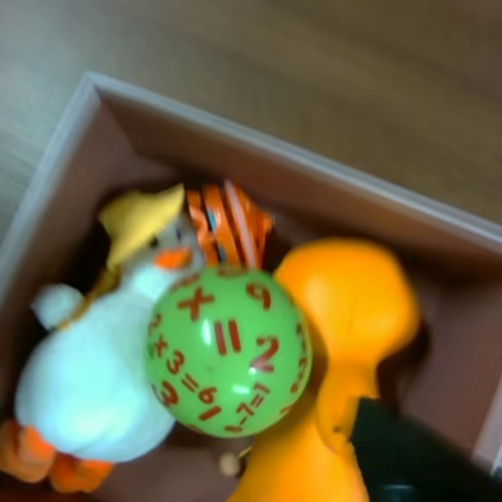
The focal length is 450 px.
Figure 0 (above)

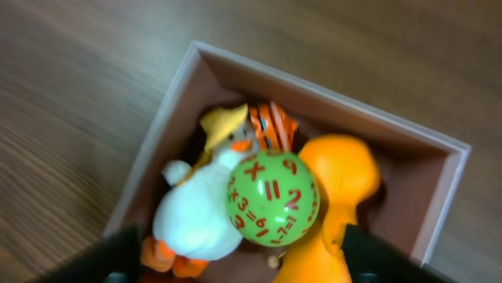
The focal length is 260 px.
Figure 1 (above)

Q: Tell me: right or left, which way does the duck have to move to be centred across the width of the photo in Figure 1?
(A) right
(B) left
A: (B)
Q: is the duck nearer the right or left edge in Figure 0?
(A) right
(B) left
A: (A)
